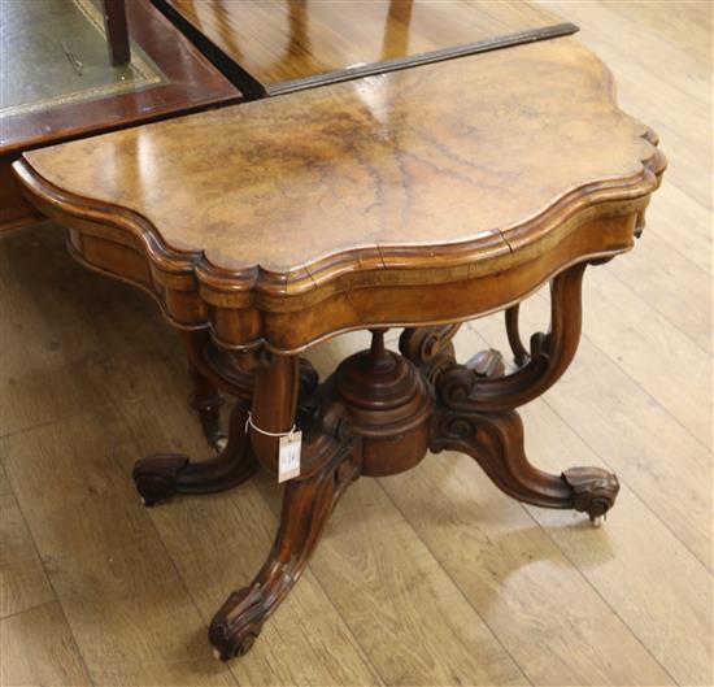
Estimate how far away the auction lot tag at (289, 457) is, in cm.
118.6
